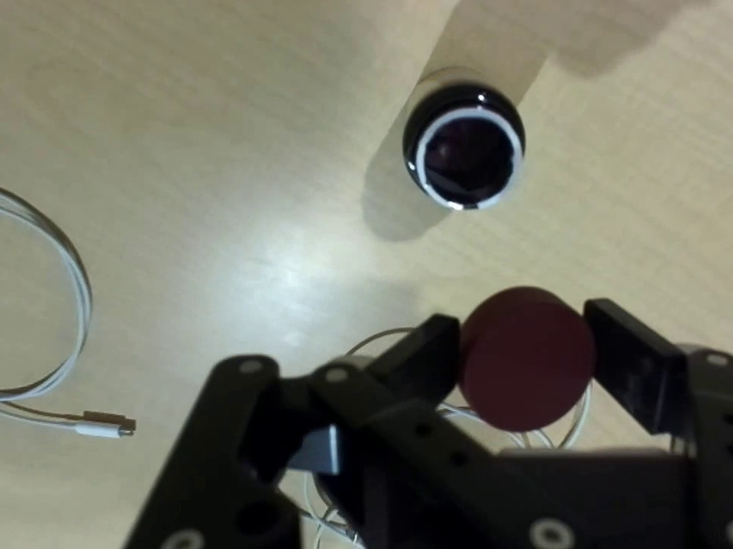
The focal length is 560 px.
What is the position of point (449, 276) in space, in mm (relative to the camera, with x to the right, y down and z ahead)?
(46, 1, 308)

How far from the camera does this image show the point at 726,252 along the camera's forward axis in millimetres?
285

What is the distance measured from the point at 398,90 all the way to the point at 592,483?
0.22 m

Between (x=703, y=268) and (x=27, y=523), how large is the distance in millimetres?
471

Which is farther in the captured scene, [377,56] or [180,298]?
[180,298]

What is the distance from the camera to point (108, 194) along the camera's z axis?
0.30 m

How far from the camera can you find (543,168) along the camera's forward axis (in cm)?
27.6

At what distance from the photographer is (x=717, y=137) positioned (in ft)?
0.85

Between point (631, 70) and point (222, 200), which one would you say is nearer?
point (631, 70)

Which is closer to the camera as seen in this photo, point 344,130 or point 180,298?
point 344,130

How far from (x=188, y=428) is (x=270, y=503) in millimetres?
24

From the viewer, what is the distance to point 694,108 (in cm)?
25.6

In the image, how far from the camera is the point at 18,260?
32.5 centimetres

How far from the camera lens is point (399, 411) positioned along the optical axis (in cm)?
9.8

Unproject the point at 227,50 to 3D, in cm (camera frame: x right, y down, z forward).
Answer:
(-6.4, -10.5, 26.9)

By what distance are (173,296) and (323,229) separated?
0.10 m

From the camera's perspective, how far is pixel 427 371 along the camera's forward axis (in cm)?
14.7
